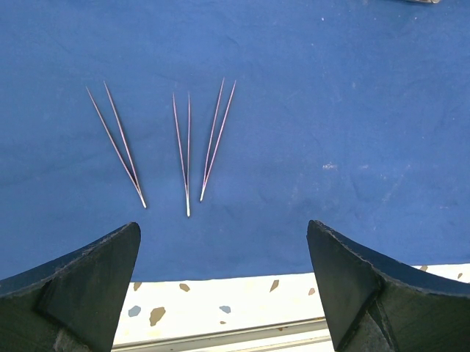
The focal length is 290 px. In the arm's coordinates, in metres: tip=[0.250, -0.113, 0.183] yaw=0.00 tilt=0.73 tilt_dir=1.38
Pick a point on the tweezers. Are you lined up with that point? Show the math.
Tweezers: at (133, 176)
Where the gripper would land if it went straight down: (204, 181)
Gap right in the image ≈ -0.074 m
Gap up in the image ≈ 0.006 m
Image right, in the arm's axes = (cos(yaw), sin(yaw)) = (cos(0.00), sin(0.00)) = (1.000, 0.000)
Image up, in the arm's axes = (-sin(yaw), cos(yaw)) = (0.000, 1.000)
Move = gap right · image right + gap up · image up = -0.074 · (1.000, 0.000) + 0.006 · (0.000, 1.000) = (-0.074, 0.006) m
New position = tip + move = (0.250, -0.113) + (-0.074, 0.006) = (0.176, -0.107) m
Length of the move = √((-0.074)² + 0.006²) = 0.074 m
Lined up (within 0.02 m)? 0.074 ≥ 0.02, so no
